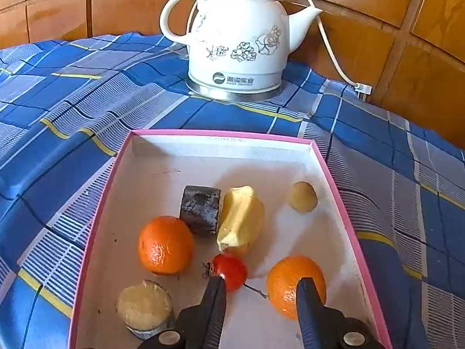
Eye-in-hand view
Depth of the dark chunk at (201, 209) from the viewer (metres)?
The depth of the dark chunk at (201, 209) is 0.190 metres.
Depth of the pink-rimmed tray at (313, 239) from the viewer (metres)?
The depth of the pink-rimmed tray at (313, 239) is 0.228 metres.
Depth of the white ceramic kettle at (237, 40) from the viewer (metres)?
The depth of the white ceramic kettle at (237, 40) is 0.310 metres.
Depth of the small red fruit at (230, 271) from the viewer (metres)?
The depth of the small red fruit at (230, 271) is 0.174 metres.
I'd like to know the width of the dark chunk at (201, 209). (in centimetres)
The dark chunk at (201, 209) is roughly 2.7 centimetres across.
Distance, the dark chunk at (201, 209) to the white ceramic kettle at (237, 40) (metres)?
The distance of the dark chunk at (201, 209) from the white ceramic kettle at (237, 40) is about 0.250 metres.
